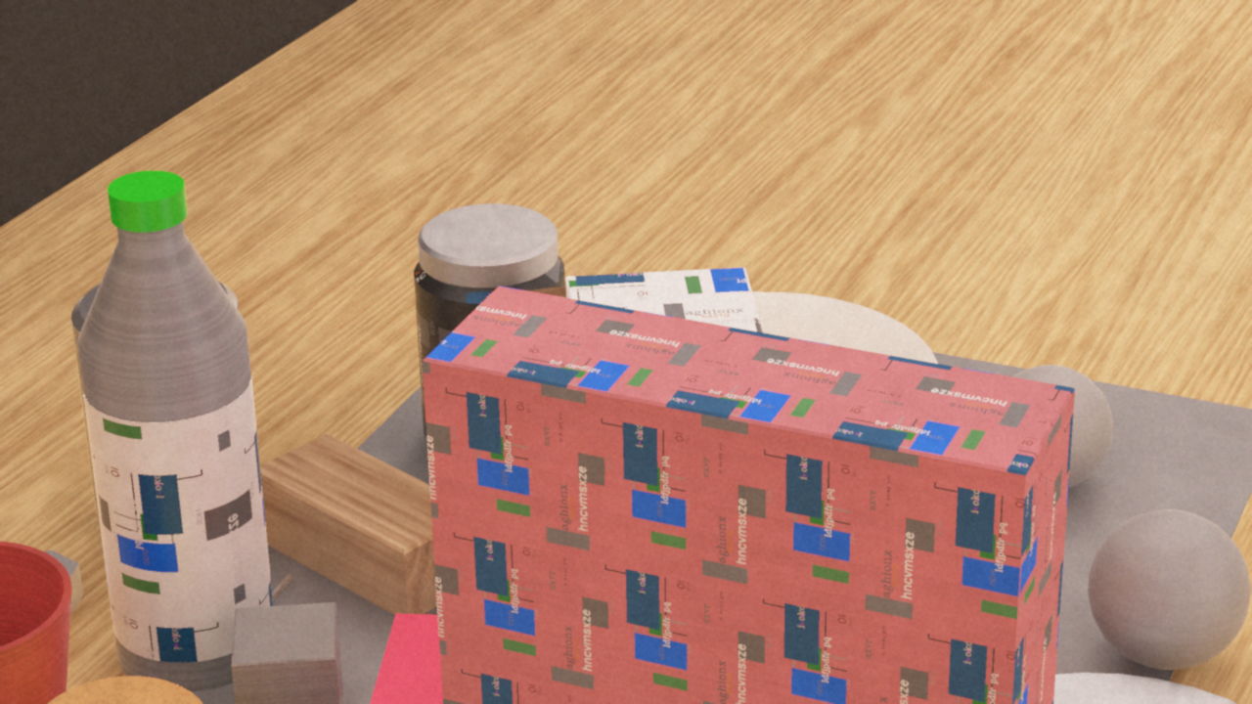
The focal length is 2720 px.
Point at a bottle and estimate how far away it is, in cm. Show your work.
Pixel: (172, 444)
Opposite edges: (141, 171), (205, 689)
Apparent size = √((205 - 141)² + (689 - 171)²) = 522 px
Real size ≈ 22.3 cm
Distance = focal length × real size / apparent size = 2720 × 22.3 / 522 = 116.2 cm
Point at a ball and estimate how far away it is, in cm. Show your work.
Pixel: (1169, 590)
Opposite edges: (1169, 509), (1169, 669)
Apparent size = 669 - 509 = 160 px
Real size ≈ 6.5 cm
Distance = focal length × real size / apparent size = 2720 × 6.5 / 160 = 110.5 cm
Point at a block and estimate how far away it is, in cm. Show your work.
Pixel: (287, 655)
Opposite edges: (232, 653), (339, 653)
Apparent size = 339 - 232 = 107 px
Real size ≈ 4.3 cm
Distance = focal length × real size / apparent size = 2720 × 4.3 / 107 = 109.3 cm
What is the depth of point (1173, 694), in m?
1.097
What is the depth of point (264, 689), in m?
1.091
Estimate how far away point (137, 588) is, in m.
1.120
